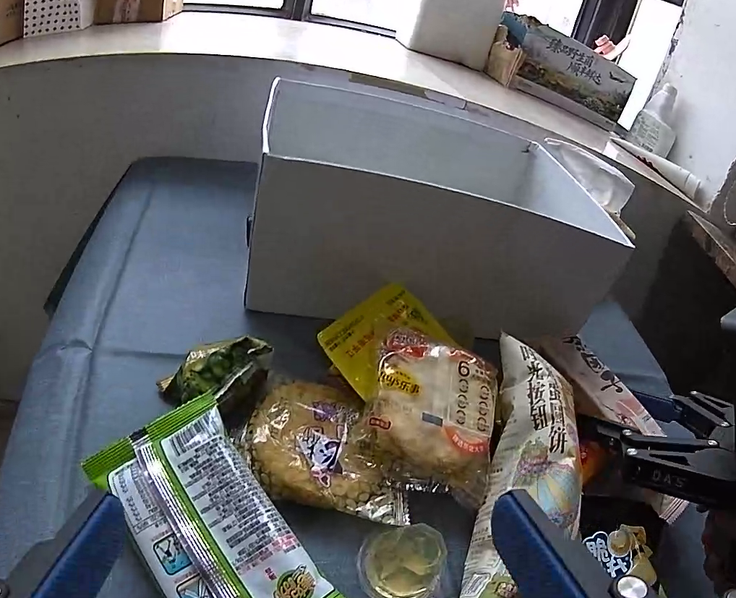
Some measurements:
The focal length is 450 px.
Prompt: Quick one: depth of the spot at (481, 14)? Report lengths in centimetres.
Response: 72.3 cm

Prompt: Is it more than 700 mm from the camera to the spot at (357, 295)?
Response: nope

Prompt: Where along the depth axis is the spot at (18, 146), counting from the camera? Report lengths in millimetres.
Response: 393 mm

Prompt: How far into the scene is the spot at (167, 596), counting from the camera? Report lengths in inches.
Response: 5.6 in

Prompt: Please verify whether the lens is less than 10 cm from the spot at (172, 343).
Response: nope

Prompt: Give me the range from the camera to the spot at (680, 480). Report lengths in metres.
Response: 0.193 m

